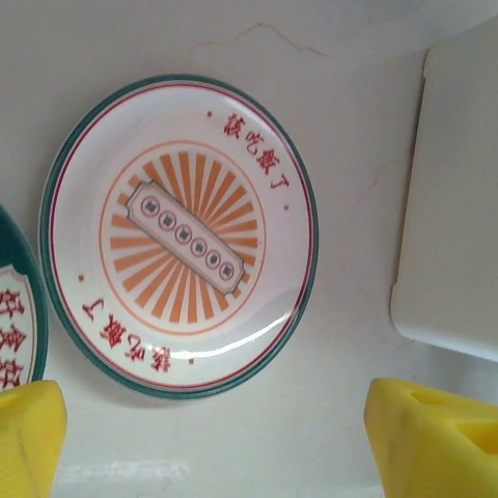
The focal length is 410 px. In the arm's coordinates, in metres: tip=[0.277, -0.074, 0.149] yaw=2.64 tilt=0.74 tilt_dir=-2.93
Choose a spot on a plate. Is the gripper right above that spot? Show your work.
Plate: pixel (178, 222)
Spot straight below the gripper: (72, 327)
Error right in the image ≈ 0.063 m
Error up in the image ≈ 0.052 m
Image right, in the arm's axes = (cos(yaw), sin(yaw)) = (cos(2.64), sin(2.64)) = (-0.877, 0.481)
Image up, in the arm's axes = (-sin(yaw), cos(yaw)) = (-0.481, -0.877)
Move = error right × image right + error up × image up = 0.063 × (-0.877, 0.481) + 0.052 × (-0.481, -0.877) = (-0.080, -0.015) m
New position = tip + move = (0.277, -0.074) + (-0.080, -0.015) = (0.197, -0.089) m
Length of the move = √((-0.080)² + (-0.015)²) = 0.081 m
Lined up (within 0.02 m)? 0.081 ≥ 0.02, so no
